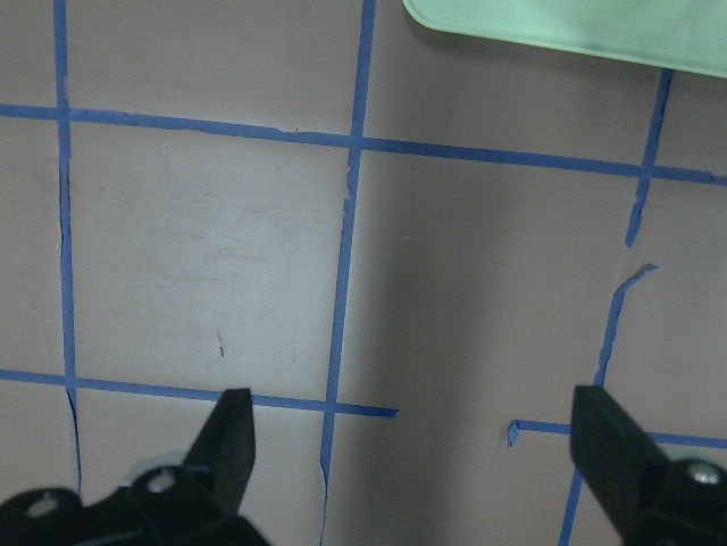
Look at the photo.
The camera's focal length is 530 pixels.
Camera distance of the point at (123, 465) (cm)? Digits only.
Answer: 50.0
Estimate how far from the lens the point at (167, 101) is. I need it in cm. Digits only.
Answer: 42.0
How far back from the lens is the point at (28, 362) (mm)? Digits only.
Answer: 476
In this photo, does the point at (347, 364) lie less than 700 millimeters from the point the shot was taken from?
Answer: yep
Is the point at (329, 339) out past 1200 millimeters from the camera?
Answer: nope
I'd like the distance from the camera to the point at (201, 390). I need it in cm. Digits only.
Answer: 48.0
